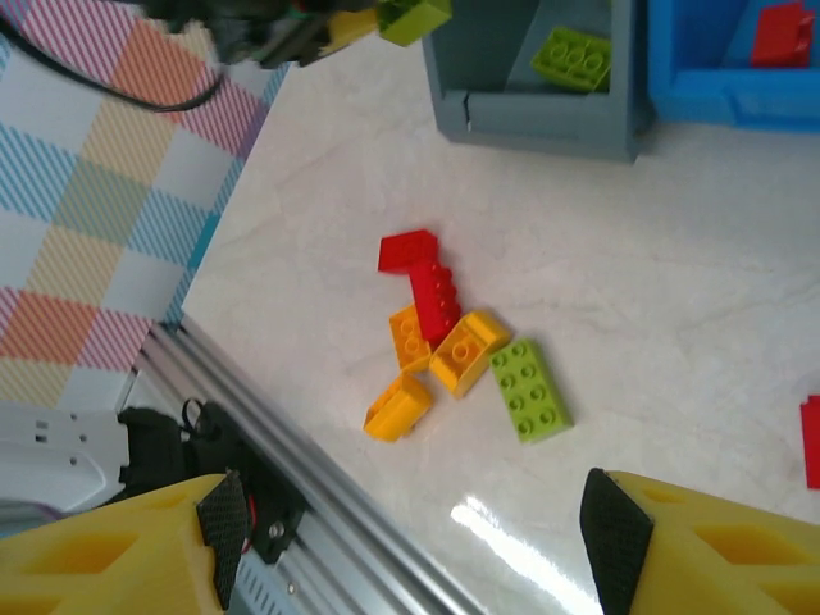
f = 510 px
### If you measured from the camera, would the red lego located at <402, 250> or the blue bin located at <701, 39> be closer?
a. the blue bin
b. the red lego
a

